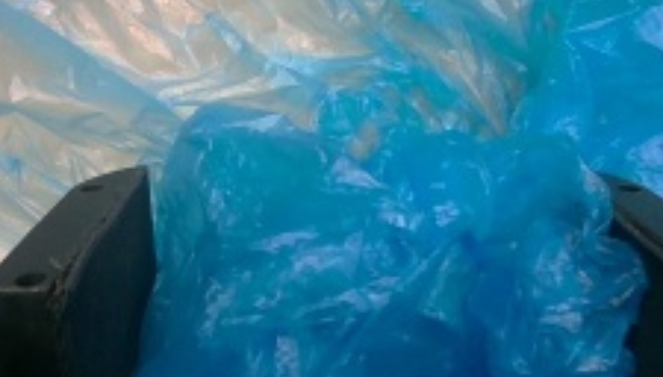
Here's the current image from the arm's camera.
whats closer to the camera pixel (4, 301) or pixel (231, 257)
pixel (4, 301)
what is distance of pixel (101, 222) to the camera
In cm, please. Roughly is fine. Leave out the unit.
8
distance camera pixel (30, 251)
In cm, please. Roughly is fine. Leave out the unit.
8
is the camera less than 3 centimeters away from pixel (337, 372)
(yes/no)
No.
Say whether pixel (310, 263) is located less than 18 centimeters from the camera that shot this. (yes/no)
Yes.
What's the distance from my viewpoint to pixel (19, 298)? In cm, please. Roughly is fine. Leave out the unit.
7
